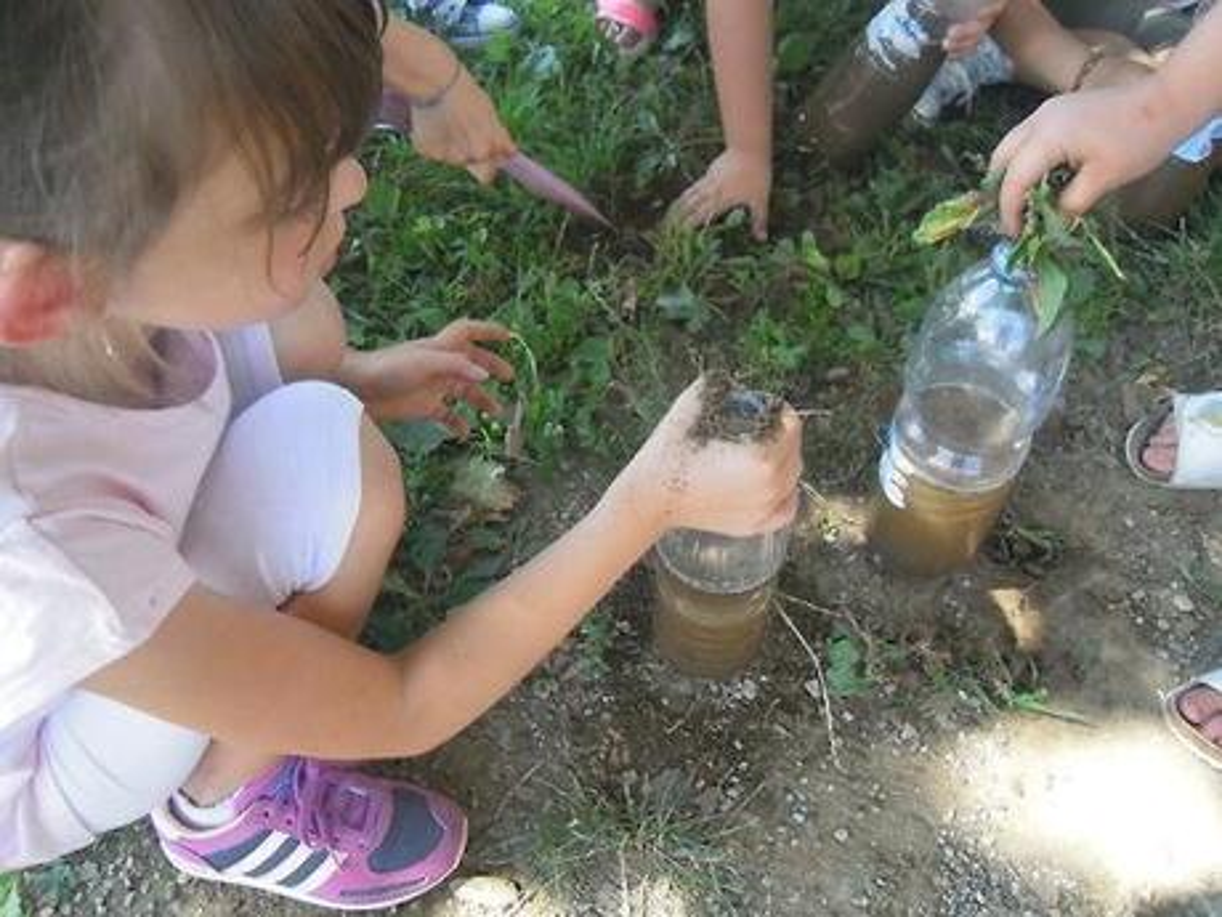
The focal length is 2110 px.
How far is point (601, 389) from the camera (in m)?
1.64
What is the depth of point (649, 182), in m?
1.77
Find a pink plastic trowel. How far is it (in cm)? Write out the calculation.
Location: (511, 166)
Edge pixels: (381, 107), (612, 224)
Apparent size = sqrt((612 - 381)**2 + (224 - 107)**2) = 259 px
Physical size ~ 20.5 cm
Distance = focal length * physical size / apparent size = 2110 * 20.5 / 259 = 167.0 cm
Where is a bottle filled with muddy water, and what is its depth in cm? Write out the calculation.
Location: (965, 415)
Edge pixels: (909, 572), (1010, 245)
Apparent size = sqrt((1010 - 909)**2 + (572 - 245)**2) = 342 px
Physical size ~ 23.8 cm
Distance = focal length * physical size / apparent size = 2110 * 23.8 / 342 = 146.8 cm
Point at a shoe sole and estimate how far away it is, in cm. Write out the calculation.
Location: (304, 897)
Edge pixels: (166, 857), (447, 878)
Apparent size = sqrt((447 - 166)**2 + (878 - 857)**2) = 282 px
Physical size ~ 18.7 cm
Distance = focal length * physical size / apparent size = 2110 * 18.7 / 282 = 139.9 cm
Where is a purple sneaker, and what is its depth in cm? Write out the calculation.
Location: (325, 838)
Edge pixels: (158, 833), (466, 838)
Apparent size = sqrt((466 - 158)**2 + (838 - 833)**2) = 308 px
Physical size ~ 20.4 cm
Distance = focal length * physical size / apparent size = 2110 * 20.4 / 308 = 139.8 cm
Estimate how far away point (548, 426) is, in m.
1.60
